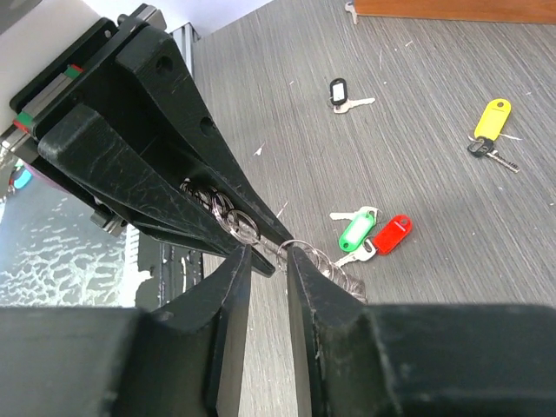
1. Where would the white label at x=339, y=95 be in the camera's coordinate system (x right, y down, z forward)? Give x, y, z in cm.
(8.8, -15.7, 45.6)
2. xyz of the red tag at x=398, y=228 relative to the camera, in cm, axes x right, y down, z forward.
(12.7, 1.6, 34.8)
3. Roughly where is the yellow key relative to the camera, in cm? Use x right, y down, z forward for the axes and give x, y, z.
(23.4, -10.4, 35.3)
